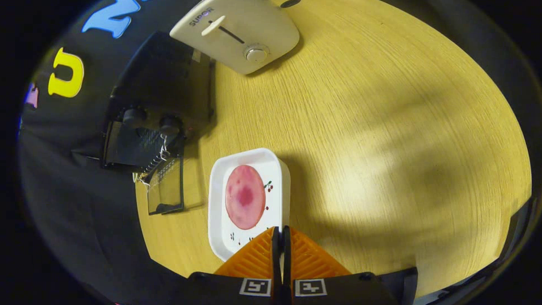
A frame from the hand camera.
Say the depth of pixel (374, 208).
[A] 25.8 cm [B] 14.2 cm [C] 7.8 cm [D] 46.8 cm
B
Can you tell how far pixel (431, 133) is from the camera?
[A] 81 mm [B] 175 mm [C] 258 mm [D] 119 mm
D
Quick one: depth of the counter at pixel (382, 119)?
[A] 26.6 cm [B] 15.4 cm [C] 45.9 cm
B
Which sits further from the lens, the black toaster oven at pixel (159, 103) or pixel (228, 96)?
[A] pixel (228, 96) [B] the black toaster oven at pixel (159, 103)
A
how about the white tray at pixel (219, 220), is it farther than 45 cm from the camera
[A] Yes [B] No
B
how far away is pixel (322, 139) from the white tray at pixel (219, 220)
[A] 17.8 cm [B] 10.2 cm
A
